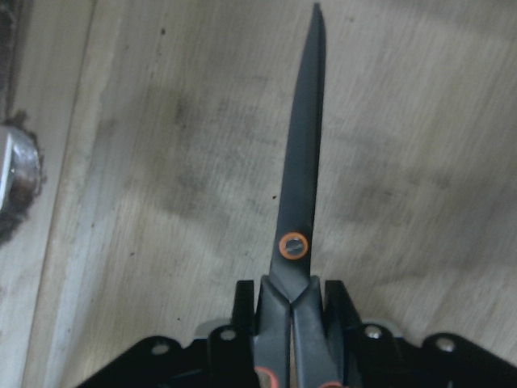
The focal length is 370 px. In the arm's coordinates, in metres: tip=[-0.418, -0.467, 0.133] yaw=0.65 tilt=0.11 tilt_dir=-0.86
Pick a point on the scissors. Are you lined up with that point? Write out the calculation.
Scissors: at (300, 186)
Where the gripper would land: (289, 329)
Gap right in the image ≈ 0.002 m
Gap up in the image ≈ 0.066 m
Image right, in the arm's axes = (cos(yaw), sin(yaw)) = (cos(0.65), sin(0.65)) = (0.796, 0.605)
Image up, in the arm's axes = (-sin(yaw), cos(yaw)) = (-0.605, 0.796)
Move = gap right · image right + gap up · image up = 0.002 · (0.796, 0.605) + 0.066 · (-0.605, 0.796) = (-0.038, 0.054) m
New position = tip + move = (-0.418, -0.467) + (-0.038, 0.054) = (-0.456, -0.413) m
Distance to move = √((-0.038)² + 0.054²) = 0.066 m
Lined up (within 0.02 m)? 0.066 ≥ 0.02, so no
